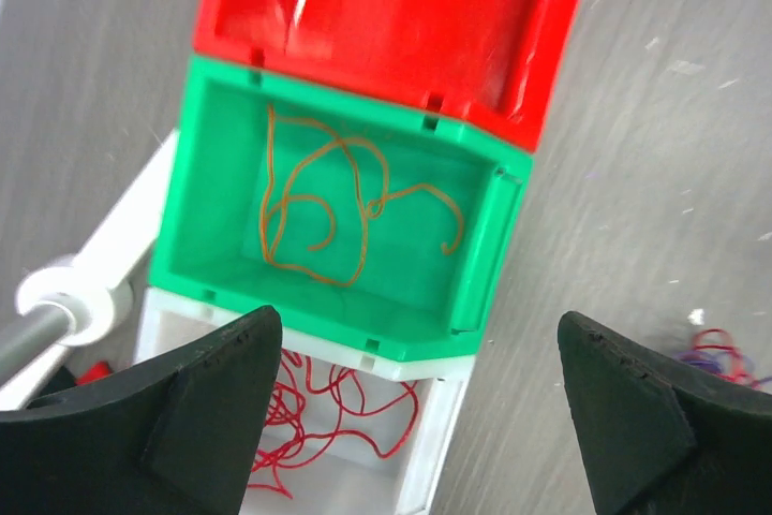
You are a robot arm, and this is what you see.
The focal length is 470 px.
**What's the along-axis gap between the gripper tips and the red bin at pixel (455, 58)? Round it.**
Looks like 0.20 m.

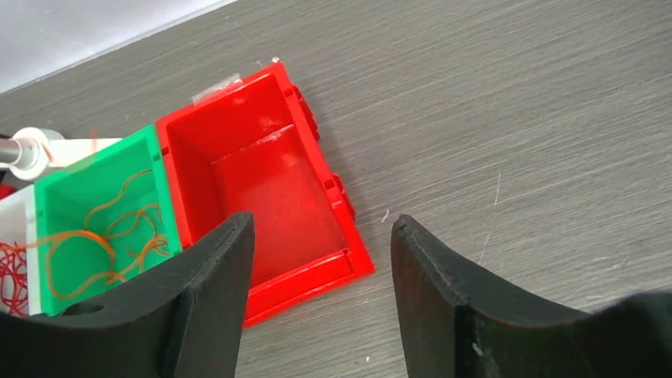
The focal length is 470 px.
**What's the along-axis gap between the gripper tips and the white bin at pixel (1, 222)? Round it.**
Looks like 0.14 m.

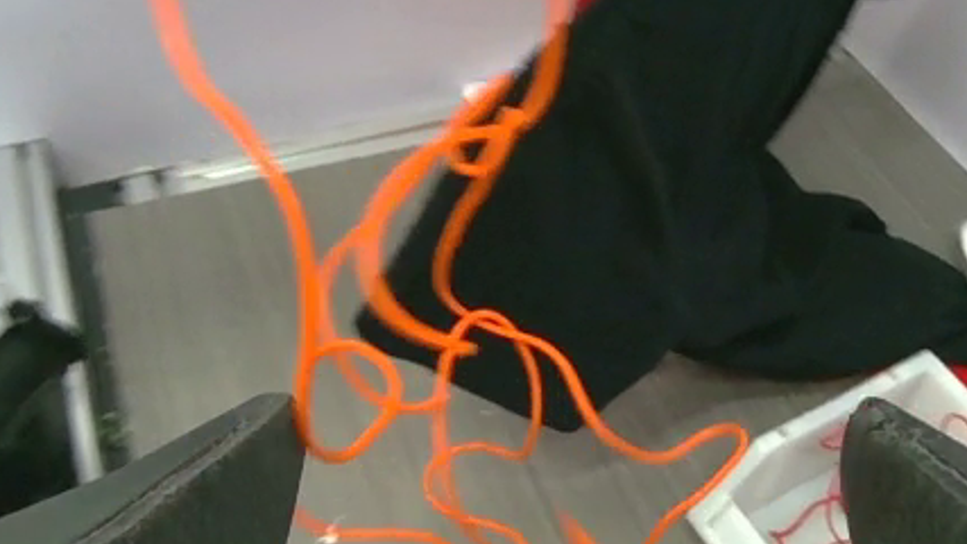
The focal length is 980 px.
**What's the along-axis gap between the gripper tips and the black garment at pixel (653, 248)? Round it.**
Looks like 0.26 m.

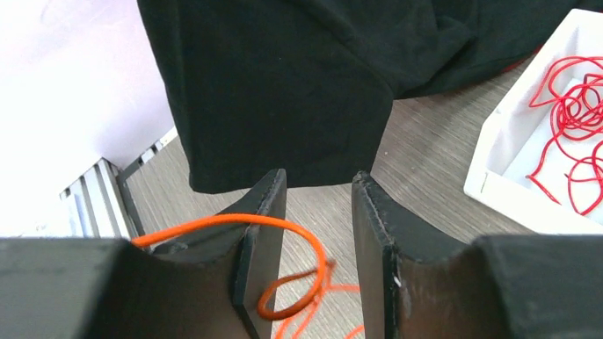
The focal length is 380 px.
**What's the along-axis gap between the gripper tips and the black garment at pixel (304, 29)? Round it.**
Looks like 0.13 m.

